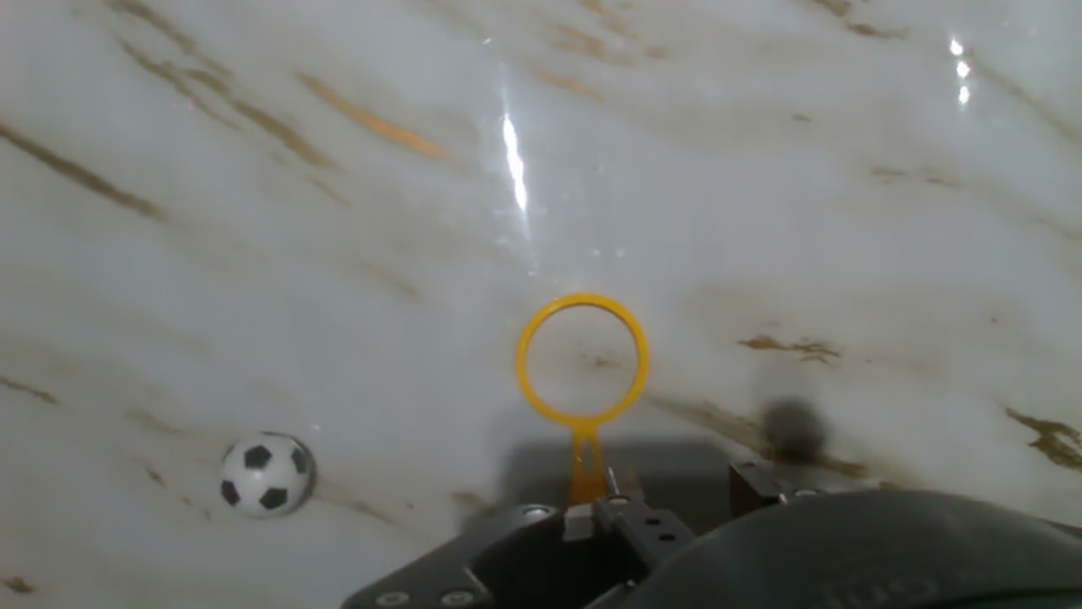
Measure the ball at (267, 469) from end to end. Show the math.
Real size ≈ 3.3 cm
Endpoints: (267, 433), (267, 516)
Size in pixels = 516 − 433 = 83 px
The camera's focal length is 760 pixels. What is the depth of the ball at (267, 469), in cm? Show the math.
Distance from the camera = focal length × real size ÷ size in pixels = 760 × 3.3 ÷ 83 = 30.2 cm
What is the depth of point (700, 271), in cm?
34.4
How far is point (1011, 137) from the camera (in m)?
0.350
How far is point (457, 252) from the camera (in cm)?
33.8
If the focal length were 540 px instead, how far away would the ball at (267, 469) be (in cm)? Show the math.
Distance from the camera = focal length × real size ÷ size in pixels = 540 × 3.3 ÷ 83 = 21.5 cm
